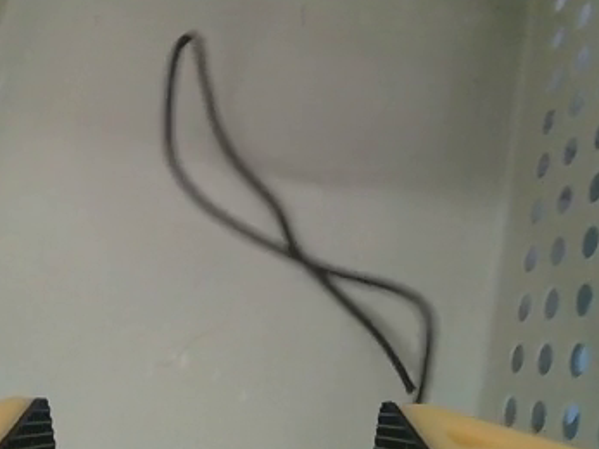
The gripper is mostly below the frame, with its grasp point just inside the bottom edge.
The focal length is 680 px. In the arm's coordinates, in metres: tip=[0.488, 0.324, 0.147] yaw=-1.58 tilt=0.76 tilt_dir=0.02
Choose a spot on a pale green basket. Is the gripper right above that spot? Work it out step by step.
Pale green basket: pixel (456, 30)
Spot straight below the gripper: (229, 408)
Error right in the picture ≈ 0.082 m
Error up in the picture ≈ 0.128 m
Picture right, in the arm's axes = (cos(yaw), sin(yaw)) = (cos(-1.58), sin(-1.58)) = (-0.009, -1.000)
Picture up, in the arm's axes = (-sin(yaw), cos(yaw)) = (1.000, -0.009)
Move = error right · picture right + error up · picture up = 0.082 · (-0.009, -1.000) + 0.128 · (1.000, -0.009) = (0.127, -0.083) m
Goal = tip + move = (0.488, 0.324) + (0.127, -0.083) = (0.615, 0.241) m
Length of the move = √(0.127² + (-0.083)²) = 0.152 m
Lined up (within 0.02 m)? 0.152 ≥ 0.02, so no
